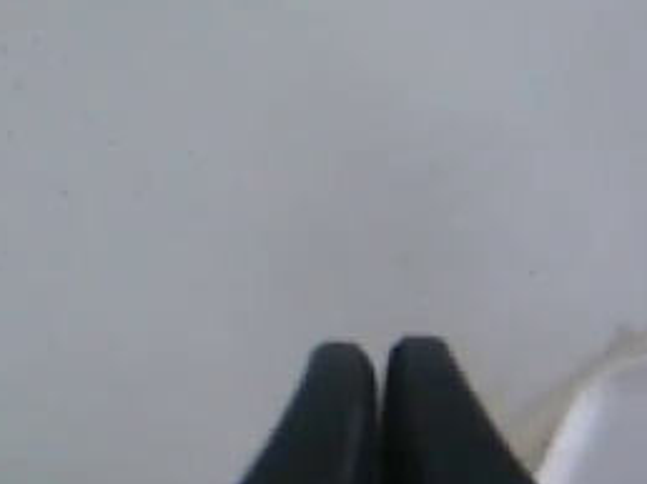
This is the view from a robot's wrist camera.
Q1. The spot at pixel (392, 384) and the spot at pixel (226, 126): which one is nearer to the camera?
A1. spot at pixel (392, 384)

Q2. What's the camera's distance to the spot at pixel (625, 38), in millimetres?
A2. 635

Q3. Measure the straight-line distance from the spot at pixel (292, 16) to the spot at pixel (550, 28). I need it in millimetres.
A3. 140

Q4. So is the spot at pixel (292, 16) further from the camera than 1000 millimetres, would you say?
A4. no

